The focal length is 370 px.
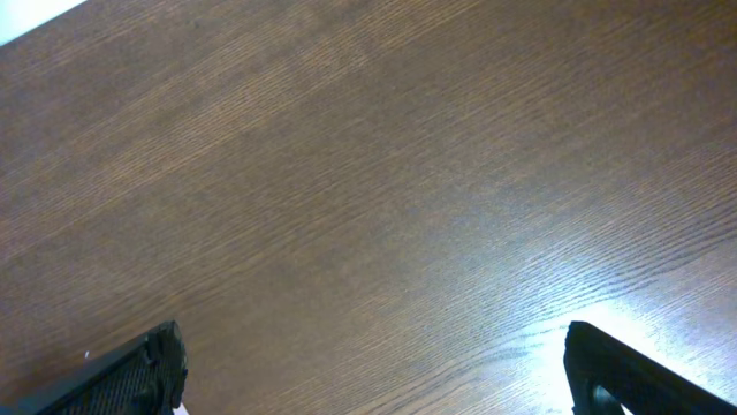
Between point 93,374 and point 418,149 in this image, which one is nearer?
point 93,374

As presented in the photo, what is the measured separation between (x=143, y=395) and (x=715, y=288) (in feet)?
1.369

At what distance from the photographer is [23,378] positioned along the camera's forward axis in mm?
302

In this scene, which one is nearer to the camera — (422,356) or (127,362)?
(127,362)

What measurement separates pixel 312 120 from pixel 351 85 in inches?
1.65

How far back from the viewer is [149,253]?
30.1 cm

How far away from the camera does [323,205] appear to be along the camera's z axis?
0.993 feet

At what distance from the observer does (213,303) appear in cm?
30.4

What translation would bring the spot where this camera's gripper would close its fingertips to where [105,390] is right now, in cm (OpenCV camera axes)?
(-4.7, -0.1, -2.8)

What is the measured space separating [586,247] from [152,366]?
12.78 inches

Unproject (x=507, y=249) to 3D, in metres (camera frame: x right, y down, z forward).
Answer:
(0.117, 0.036, 0.307)

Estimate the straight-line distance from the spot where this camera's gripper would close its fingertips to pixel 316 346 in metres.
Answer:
0.231

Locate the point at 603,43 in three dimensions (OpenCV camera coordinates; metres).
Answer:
(0.195, -0.133, 0.303)

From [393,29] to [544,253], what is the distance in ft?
0.722

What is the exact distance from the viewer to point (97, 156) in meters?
0.297

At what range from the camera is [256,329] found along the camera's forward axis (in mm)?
305

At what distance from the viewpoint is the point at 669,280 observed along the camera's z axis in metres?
0.312

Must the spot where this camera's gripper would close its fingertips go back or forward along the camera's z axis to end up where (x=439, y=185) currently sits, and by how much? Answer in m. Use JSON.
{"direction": "forward", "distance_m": 0.209}

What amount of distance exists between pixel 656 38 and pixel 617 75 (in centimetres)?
4.4

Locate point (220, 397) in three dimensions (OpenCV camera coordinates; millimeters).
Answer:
(-120, 158, 307)

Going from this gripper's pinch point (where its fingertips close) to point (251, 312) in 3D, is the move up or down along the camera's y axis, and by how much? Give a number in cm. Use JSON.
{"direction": "down", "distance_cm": 5.2}

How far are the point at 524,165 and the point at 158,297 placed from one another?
0.318 metres

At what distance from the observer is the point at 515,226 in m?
0.307

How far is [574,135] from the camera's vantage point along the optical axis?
1.001 feet
